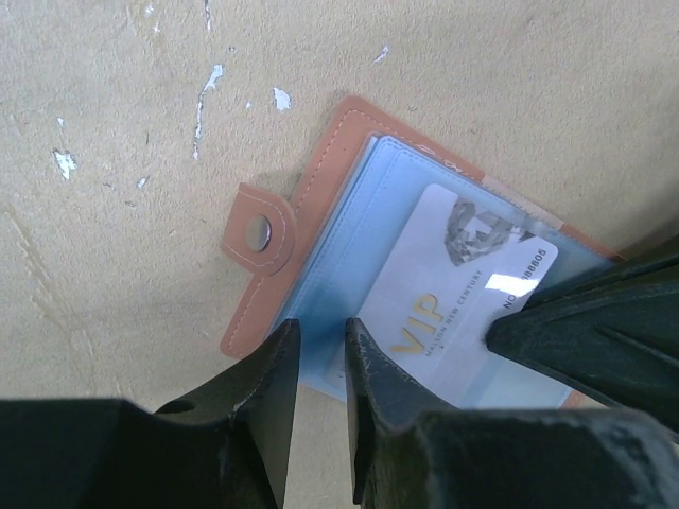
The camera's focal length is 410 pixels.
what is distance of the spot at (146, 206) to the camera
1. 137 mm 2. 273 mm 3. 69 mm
1
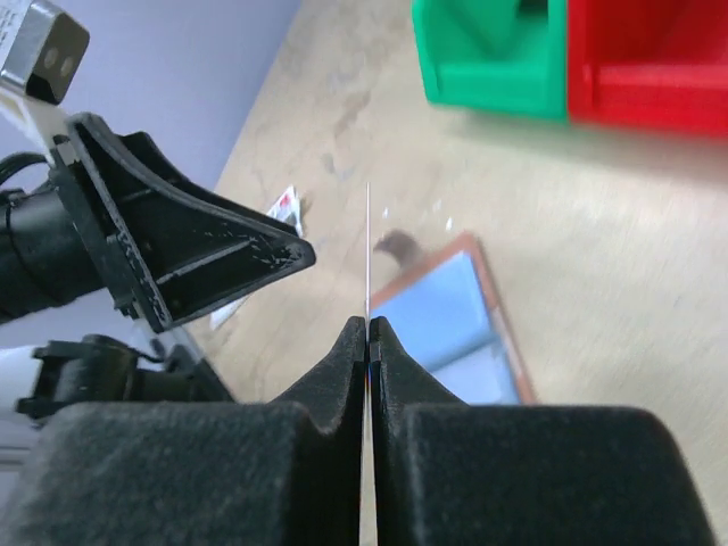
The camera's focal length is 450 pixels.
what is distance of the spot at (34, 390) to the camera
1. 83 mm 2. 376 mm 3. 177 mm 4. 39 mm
2
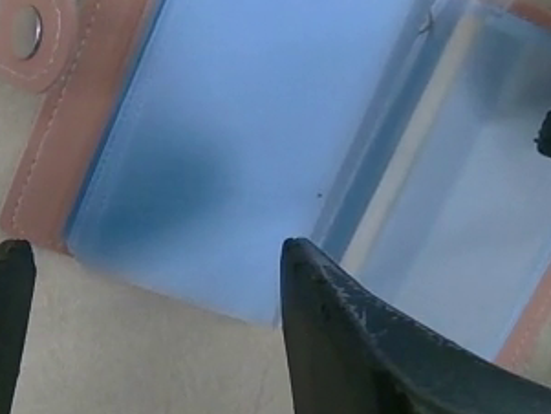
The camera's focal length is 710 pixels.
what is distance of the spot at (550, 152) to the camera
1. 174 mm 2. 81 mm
1
